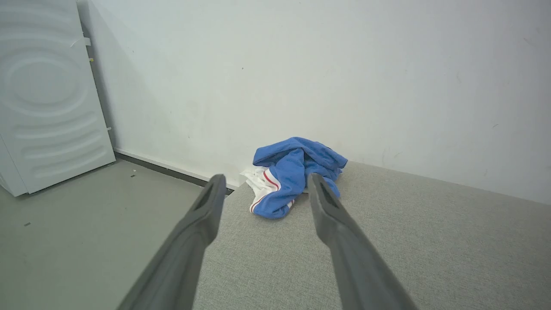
[INFO] the spot at pixel [327, 95] compared to the spot at pixel [139, 51], nearer: The spot at pixel [327, 95]
[INFO] the spot at pixel [265, 187] compared to the spot at pixel [95, 78], nearer: The spot at pixel [265, 187]
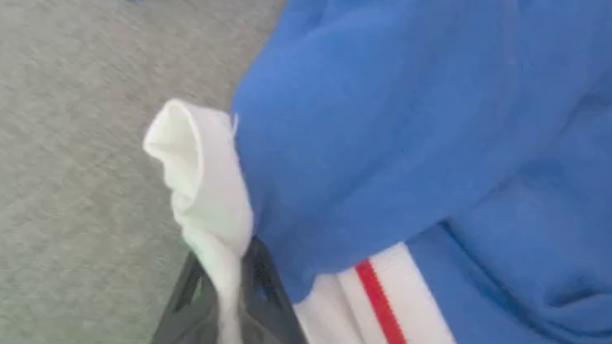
[INFO] the spot at pixel [83, 38] compared to the spot at pixel [197, 321], nearer: The spot at pixel [197, 321]
[INFO] the spot at pixel [471, 33] compared to the spot at pixel [251, 270], nearer: The spot at pixel [251, 270]
